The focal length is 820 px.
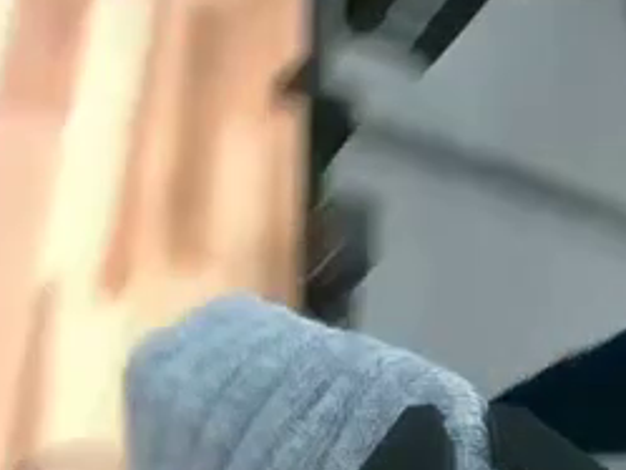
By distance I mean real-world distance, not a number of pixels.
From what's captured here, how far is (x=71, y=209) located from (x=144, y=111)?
8.8 cm

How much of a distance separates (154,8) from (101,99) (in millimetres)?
92

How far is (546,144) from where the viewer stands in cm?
209.4

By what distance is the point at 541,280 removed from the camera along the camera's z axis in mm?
1820

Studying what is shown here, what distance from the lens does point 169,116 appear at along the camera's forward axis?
1.727 feet

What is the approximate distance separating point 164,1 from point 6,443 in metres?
0.317

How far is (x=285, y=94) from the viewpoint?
58.0cm

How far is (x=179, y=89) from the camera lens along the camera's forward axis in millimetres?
543

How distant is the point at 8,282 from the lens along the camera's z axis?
0.429 metres

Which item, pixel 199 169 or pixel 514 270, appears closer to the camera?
pixel 199 169

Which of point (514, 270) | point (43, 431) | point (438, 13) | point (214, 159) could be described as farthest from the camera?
point (514, 270)

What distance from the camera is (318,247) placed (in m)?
0.487

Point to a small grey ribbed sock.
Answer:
[270,436]

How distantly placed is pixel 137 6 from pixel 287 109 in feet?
0.380

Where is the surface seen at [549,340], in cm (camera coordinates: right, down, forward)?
(52.0, 23.2, 173.4)

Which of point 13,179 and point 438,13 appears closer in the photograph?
point 13,179

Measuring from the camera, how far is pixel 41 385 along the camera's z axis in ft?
1.338

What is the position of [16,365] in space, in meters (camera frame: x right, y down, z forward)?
(-0.142, 0.064, 0.408)
